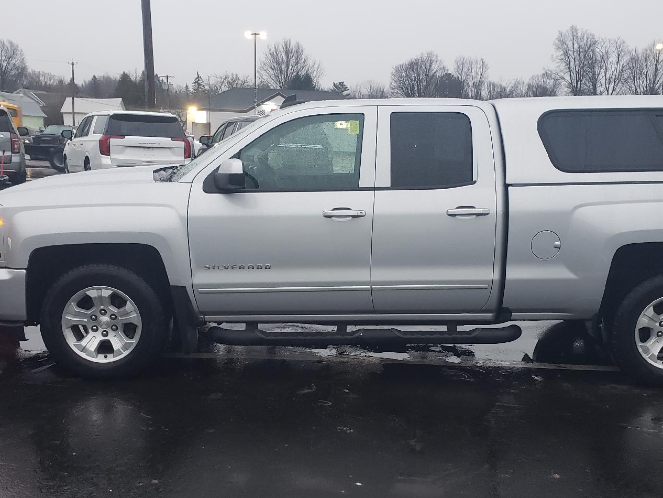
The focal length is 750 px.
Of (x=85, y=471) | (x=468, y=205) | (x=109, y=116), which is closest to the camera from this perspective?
(x=85, y=471)

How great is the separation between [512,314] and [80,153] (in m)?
13.0

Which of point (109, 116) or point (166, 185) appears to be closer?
point (166, 185)

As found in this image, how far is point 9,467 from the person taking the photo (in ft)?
13.6

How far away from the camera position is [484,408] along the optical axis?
5.04 meters

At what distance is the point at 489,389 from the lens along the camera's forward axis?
17.8 ft

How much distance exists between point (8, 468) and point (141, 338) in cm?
146

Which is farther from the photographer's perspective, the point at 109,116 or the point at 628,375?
the point at 109,116

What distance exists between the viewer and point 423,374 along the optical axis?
5.78 meters

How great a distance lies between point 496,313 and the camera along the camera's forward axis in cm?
539

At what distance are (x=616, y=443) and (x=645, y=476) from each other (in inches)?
17.5

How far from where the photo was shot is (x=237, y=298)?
211 inches

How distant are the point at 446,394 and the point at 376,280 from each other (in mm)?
968

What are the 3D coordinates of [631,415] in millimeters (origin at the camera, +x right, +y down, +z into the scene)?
(2027, 1125, 4888)

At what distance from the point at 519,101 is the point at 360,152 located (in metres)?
1.30

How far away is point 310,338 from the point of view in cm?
529

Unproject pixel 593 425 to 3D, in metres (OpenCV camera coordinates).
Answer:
(1.71, 1.15, 4.72)

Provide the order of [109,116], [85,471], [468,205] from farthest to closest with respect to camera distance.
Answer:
[109,116]
[468,205]
[85,471]

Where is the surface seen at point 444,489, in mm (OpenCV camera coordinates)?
(593, 1259, 3831)

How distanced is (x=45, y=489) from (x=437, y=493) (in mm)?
2021

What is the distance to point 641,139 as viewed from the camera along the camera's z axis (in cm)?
531

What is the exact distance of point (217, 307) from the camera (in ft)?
17.7

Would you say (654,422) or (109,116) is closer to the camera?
(654,422)
